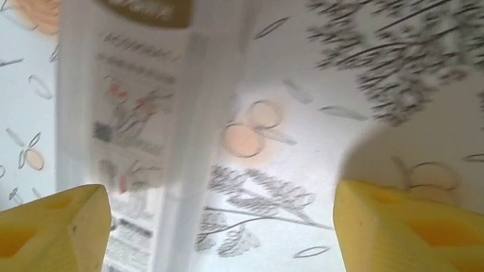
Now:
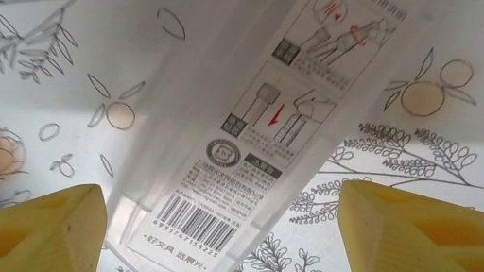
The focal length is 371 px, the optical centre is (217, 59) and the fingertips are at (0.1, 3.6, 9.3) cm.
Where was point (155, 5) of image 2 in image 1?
[26, 73]
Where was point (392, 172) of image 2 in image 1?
[237, 209]
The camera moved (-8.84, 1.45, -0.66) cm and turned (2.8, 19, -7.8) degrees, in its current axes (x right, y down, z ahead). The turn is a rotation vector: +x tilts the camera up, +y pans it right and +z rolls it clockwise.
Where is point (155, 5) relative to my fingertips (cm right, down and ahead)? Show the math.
Same point in image 1: (26, 73)
Lens distortion: small
Without the rotation = (26, 73) rotated by (-2.8, -19, 7.8) degrees = (-172, 54)
Shift in x = -172 - 155 = -327 px
Pixels from centre = -172 - 217 = -389 px
Depth = (focal length * move right - pixels from centre * move ahead) / shift = (371 * (-8.84) - (-389) * (-0.66)) / (-327) = (-3279.64 - 256.74) / (-327) = -3536.38 / (-327) = 10.8 cm
Right of the camera = (x - centre x) * depth / focal length = (155 - 217) * 10.8 / 371 = -1.8 cm
Down from the camera = (y - centre y) * depth / focal length = (5 - 59) * 10.8 / 371 = -1.6 cm
From the fingertips = (right, down, depth) - fingertips = (-1.8, -1.6, 10.8) - (0.1, 3.6, 9.3) = (-1.9, -5.2, 1.5) cm
Would the fingertips close on that exact spot? no
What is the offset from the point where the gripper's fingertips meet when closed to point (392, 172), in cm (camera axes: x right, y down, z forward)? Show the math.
Same point in image 1: (237, 209)
Lens distortion: small
Without the rotation = (237, 209) rotated by (-2.8, -19, 7.8) degrees = (87, 231)
Shift in x = 87 - 392 = -305 px
Pixels from centre = 87 - 217 = -130 px
Depth = (focal length * move right - pixels from centre * move ahead) / shift = (371 * (-8.84) - (-130) * (-0.66)) / (-305) = (-3279.64 - 85.8) / (-305) = -3365.44 / (-305) = 11.0 cm
Right of the camera = (x - centre x) * depth / focal length = (392 - 217) * 11.0 / 371 = 5.2 cm
Down from the camera = (y - centre y) * depth / focal length = (172 - 59) * 11.0 / 371 = 3.4 cm
From the fingertips = (right, down, depth) - fingertips = (5.2, 3.4, 11.0) - (0.1, 3.6, 9.3) = (5.1, -0.2, 1.7) cm
Would the fingertips close on that exact spot? no
